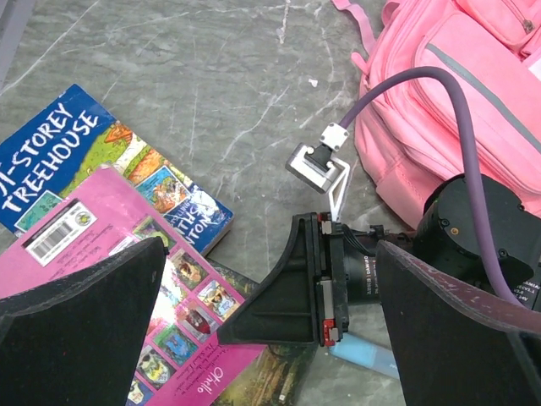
Estimate depth: the pink book at 117,211.
1. 30 cm
2. 94 cm
3. 168 cm
4. 53 cm
=> 1
Point 161,117 to the pink book at 117,211, how far?
1. 14 cm
2. 9 cm
3. 22 cm
=> 1
For this image, is the camera closer to the blue book at 53,160 or not, when compared with point 190,175?
1. No
2. Yes
=> 2
the depth at point 284,305?
1. 29 cm
2. 13 cm
=> 1
